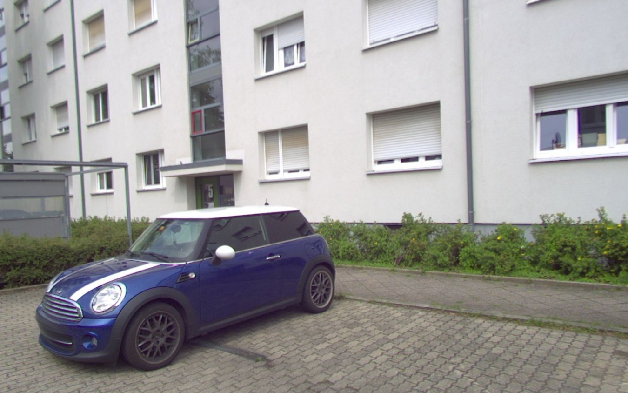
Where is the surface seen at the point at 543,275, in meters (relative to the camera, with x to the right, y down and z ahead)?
(3.44, 1.17, 7.36)

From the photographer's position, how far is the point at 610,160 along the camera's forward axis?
8.26 meters

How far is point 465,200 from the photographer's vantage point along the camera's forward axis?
961cm

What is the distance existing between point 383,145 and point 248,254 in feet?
21.6

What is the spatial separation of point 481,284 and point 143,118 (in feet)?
42.3

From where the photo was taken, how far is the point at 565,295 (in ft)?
20.7

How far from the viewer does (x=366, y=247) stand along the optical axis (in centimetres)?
957

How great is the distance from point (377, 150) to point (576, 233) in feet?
15.2

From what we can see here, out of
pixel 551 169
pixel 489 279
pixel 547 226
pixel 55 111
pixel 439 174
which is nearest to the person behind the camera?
pixel 489 279

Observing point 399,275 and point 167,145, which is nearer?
point 399,275

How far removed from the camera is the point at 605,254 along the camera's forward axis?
295 inches

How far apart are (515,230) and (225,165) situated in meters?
7.53

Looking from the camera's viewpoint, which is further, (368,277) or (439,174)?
(439,174)

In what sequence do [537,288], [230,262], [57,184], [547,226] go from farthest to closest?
[57,184], [547,226], [537,288], [230,262]

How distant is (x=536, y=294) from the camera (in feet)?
21.0

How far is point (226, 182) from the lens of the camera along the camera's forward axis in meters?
16.3

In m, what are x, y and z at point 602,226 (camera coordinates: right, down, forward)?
(4.41, 0.46, 7.61)

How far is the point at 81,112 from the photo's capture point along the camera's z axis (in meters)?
18.6

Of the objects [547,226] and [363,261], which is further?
[363,261]

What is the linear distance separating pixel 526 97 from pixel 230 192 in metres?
8.43

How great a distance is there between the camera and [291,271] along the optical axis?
561cm

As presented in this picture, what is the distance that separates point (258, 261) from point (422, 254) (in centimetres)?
454

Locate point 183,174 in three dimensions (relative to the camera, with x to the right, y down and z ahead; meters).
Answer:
(-3.95, -0.64, 13.70)
